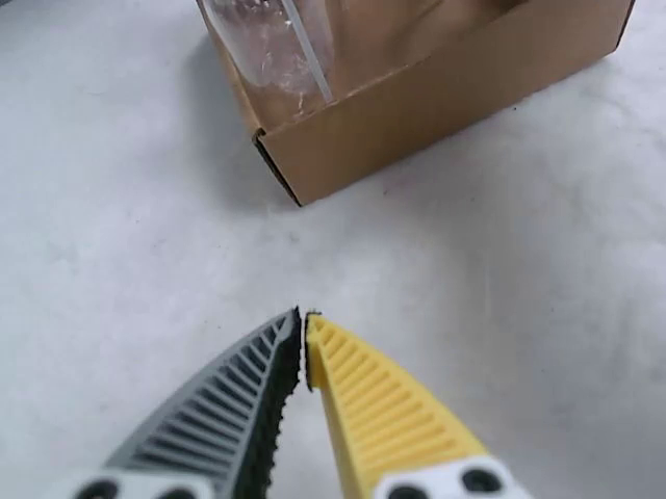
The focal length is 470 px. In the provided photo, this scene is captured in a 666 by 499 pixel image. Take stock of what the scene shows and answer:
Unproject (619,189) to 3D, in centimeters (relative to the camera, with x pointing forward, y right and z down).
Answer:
(17.5, 10.6, -2.3)

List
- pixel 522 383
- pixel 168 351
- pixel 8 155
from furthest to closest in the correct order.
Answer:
pixel 8 155
pixel 168 351
pixel 522 383

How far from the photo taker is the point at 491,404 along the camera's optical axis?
153mm

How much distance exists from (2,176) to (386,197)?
0.746 ft

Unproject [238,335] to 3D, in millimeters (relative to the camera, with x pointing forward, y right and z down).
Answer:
(188, -38, 34)

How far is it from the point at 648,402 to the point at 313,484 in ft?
0.354

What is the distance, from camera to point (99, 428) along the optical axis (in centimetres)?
18.5

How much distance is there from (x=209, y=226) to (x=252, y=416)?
140 mm

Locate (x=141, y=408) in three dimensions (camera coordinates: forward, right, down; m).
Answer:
(0.185, -0.076, 0.061)

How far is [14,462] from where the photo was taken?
0.187 meters

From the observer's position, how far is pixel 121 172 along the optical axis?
248mm

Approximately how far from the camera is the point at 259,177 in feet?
0.730

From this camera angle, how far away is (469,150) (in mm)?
199

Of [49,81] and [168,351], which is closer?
[168,351]

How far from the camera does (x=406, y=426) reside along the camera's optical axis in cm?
9.1

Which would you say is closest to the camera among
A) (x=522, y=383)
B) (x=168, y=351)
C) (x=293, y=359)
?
(x=293, y=359)

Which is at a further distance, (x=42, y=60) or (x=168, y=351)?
(x=42, y=60)

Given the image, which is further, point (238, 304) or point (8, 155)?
point (8, 155)

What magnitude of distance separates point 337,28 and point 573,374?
19.4 centimetres

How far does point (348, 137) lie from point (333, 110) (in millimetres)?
16

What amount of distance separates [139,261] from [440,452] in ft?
0.575

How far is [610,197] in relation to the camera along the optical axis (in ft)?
0.572

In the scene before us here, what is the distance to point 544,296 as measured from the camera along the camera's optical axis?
0.539 feet
